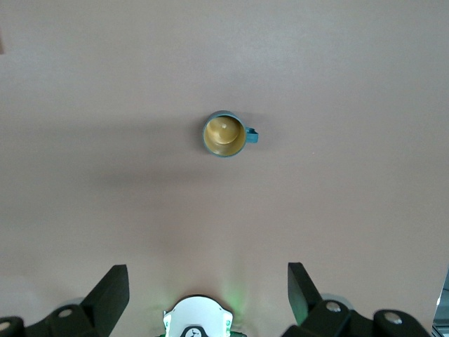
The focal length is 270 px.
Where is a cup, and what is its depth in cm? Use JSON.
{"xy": [226, 135], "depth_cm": 59.2}
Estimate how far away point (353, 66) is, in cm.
55.7
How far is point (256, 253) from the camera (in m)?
0.690
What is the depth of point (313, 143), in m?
0.606
